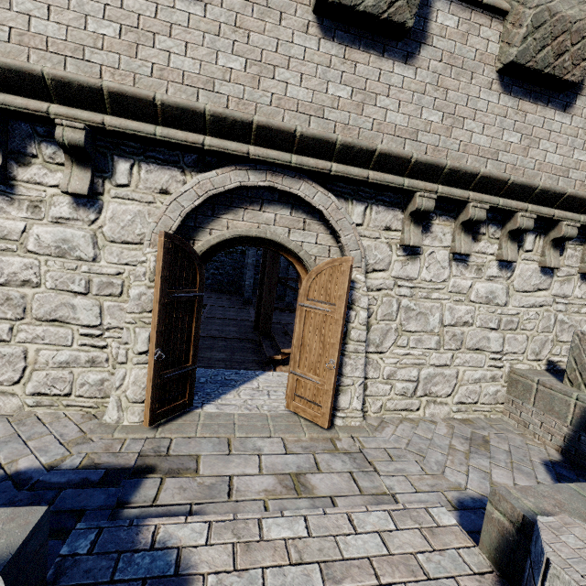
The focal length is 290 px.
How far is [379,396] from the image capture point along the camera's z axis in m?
5.28

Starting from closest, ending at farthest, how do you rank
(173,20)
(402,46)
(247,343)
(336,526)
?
(336,526)
(173,20)
(402,46)
(247,343)

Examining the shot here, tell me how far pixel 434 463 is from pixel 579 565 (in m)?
2.91

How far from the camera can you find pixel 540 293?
575 cm

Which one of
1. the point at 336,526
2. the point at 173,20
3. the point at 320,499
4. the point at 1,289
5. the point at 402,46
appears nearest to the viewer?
the point at 336,526

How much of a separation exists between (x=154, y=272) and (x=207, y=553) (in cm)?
320

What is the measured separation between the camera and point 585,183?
5195 millimetres

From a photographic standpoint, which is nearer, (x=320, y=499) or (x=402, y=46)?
(x=320, y=499)

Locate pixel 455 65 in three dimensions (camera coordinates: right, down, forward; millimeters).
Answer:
(2466, -3452, 4445)

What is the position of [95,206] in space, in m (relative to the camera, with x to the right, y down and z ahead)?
(-2.71, -1.19, 4.02)

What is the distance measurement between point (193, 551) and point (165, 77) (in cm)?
487

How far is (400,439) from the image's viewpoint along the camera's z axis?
468 cm

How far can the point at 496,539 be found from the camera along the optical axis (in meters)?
2.15

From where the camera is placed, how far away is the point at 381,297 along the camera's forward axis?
199 inches

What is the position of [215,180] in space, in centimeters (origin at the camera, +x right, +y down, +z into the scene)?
(-110, -159, 416)

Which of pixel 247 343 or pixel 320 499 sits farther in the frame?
pixel 247 343

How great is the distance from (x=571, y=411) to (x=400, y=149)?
5009 mm

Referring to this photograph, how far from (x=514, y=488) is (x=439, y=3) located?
6103mm

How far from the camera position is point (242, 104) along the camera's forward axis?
390 centimetres

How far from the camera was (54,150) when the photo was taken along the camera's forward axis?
3.85 meters

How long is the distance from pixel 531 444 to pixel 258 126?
6.71 m

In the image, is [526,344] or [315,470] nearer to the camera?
[315,470]

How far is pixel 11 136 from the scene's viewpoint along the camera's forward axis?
3744mm
